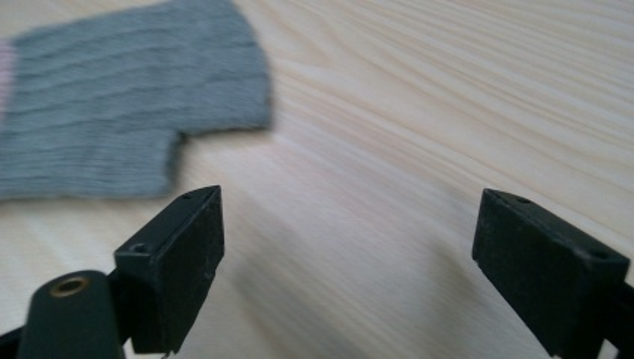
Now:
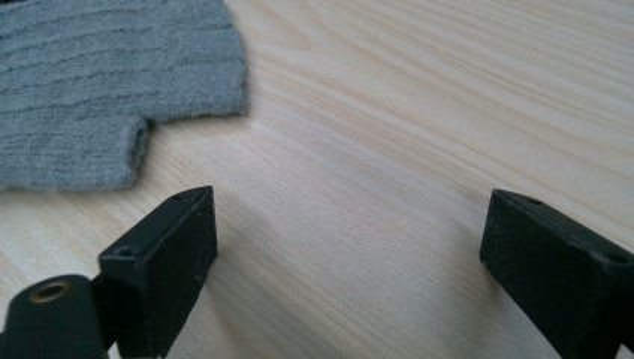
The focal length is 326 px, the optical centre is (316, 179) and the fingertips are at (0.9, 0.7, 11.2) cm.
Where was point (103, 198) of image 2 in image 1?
[142, 206]
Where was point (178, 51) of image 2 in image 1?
[207, 69]
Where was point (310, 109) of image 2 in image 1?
[329, 124]
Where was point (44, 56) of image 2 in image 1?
[85, 73]
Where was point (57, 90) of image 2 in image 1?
[99, 105]
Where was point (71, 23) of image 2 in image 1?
[108, 42]
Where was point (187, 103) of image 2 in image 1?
[216, 118]
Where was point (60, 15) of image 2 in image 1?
[98, 35]
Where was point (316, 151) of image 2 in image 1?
[336, 164]
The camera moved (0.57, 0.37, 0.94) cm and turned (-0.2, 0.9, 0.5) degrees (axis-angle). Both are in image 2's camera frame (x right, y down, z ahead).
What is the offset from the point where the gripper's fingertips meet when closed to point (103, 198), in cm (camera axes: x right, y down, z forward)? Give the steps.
In image 1: (142, 206)
Lens distortion: small
Without the rotation = (142, 206) rotated by (0.2, -0.9, -0.5) degrees = (136, 207)
Shift in x = 136 - 103 = 33 px
Pixels from centre = 136 - 316 = -180 px
Depth = (focal length * move right - pixels from centre * move ahead) / shift = (326 * 0.57 - (-180) * 0.94) / 33 = (185.82 - (-169.2)) / 33 = 355.02 / 33 = 10.8 cm
Right of the camera = (x - centre x) * depth / focal length = (103 - 316) * 10.8 / 326 = -7.1 cm
Down from the camera = (y - centre y) * depth / focal length = (198 - 179) * 10.8 / 326 = 0.6 cm
Offset = (right, down, depth) - fingertips = (-7.1, 0.6, 10.8) - (0.9, 0.7, 11.2) = (-8.0, -0.1, -0.4) cm
Between the fingers? no
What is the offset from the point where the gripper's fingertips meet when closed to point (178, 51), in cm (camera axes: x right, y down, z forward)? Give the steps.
In image 1: (207, 69)
Lens distortion: small
Without the rotation = (207, 69) rotated by (0.2, -0.9, -0.5) degrees = (200, 68)
Shift in x = 200 - 178 = 22 px
Pixels from centre = 200 - 316 = -116 px
Depth = (focal length * move right - pixels from centre * move ahead) / shift = (326 * 0.57 - (-116) * 0.94) / 22 = (185.82 - (-109.04)) / 22 = 294.86 / 22 = 13.4 cm
Right of the camera = (x - centre x) * depth / focal length = (178 - 316) * 13.4 / 326 = -5.7 cm
Down from the camera = (y - centre y) * depth / focal length = (51 - 179) * 13.4 / 326 = -5.3 cm
Offset = (right, down, depth) - fingertips = (-5.7, -5.3, 13.4) - (0.9, 0.7, 11.2) = (-6.6, -6.0, 2.2) cm
Between the fingers? no
